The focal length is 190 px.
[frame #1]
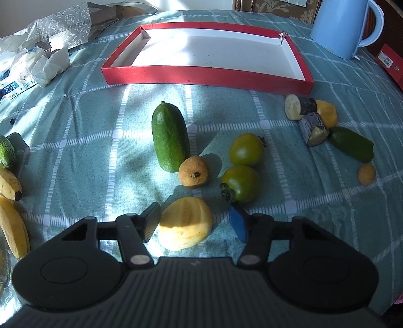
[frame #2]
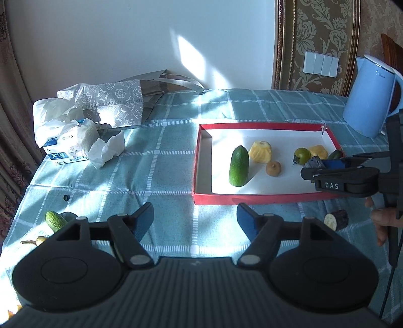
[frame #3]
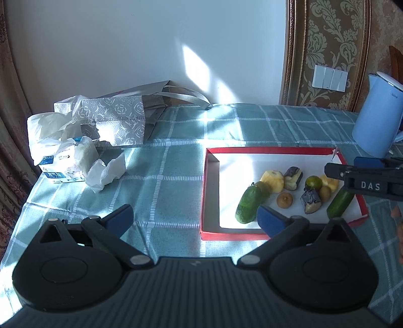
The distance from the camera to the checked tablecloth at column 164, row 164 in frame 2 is 37.9 centimeters.
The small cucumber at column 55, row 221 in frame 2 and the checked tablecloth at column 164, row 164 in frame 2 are 24.7 centimeters apart.
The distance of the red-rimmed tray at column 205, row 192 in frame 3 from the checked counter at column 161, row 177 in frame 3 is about 10.4 centimeters.
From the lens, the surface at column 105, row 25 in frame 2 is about 54.9 centimeters away.
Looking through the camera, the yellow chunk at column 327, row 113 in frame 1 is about 20.2 centimeters away.
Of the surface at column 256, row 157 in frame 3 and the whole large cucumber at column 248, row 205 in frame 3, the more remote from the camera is the surface at column 256, row 157 in frame 3.
